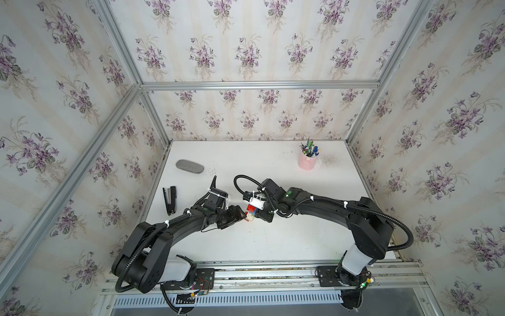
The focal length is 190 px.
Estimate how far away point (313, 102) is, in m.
1.077
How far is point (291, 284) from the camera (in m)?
0.733
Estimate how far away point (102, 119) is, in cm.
74.2
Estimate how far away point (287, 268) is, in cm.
78.0
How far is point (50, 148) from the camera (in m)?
0.549
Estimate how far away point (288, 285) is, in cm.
73.4
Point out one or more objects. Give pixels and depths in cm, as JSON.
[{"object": "pens in cup", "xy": [309, 150], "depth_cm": 105.8}, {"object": "black stapler", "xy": [170, 197], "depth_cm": 94.4}, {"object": "pink pen cup", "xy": [306, 162], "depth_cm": 102.4}, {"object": "grey oval eraser", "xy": [189, 166], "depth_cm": 104.7}]
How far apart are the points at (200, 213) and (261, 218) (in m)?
0.239
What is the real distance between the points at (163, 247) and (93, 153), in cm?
45.6
